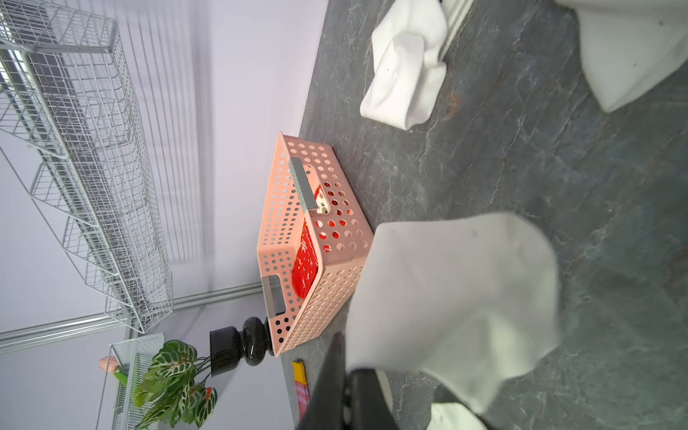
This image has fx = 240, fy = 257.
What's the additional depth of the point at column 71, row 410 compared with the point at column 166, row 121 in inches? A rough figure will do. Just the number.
5

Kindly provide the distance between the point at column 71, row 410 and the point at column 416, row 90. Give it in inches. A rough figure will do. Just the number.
37

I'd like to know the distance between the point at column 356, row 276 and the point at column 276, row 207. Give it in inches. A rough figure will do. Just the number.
9

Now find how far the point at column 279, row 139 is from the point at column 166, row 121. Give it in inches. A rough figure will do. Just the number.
10

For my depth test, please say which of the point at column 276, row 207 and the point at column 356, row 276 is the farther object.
point at column 276, row 207

